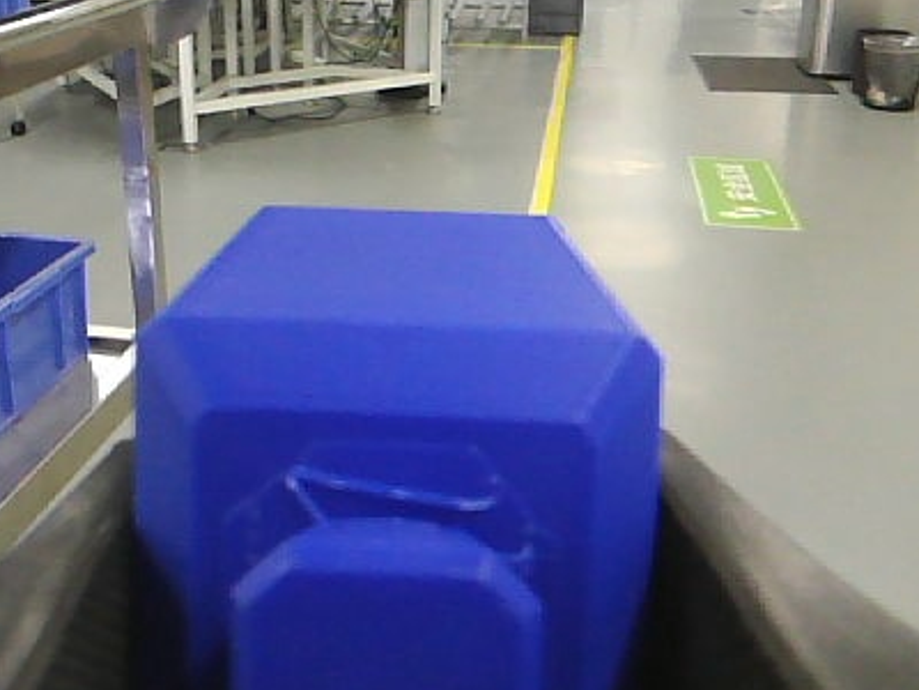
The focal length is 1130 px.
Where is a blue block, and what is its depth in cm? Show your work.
Location: (368, 380)
Edges: (136, 510), (653, 524)
Size in the image = √((653 − 136)² + (524 − 510)²) = 517 px
True size ≈ 4.4 cm
Distance from the camera = focal length × true size ÷ size in the image = 1130 × 4.4 ÷ 517 = 9.6 cm
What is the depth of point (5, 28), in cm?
107.5
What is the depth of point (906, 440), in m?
2.244
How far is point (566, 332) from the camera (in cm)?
9.7
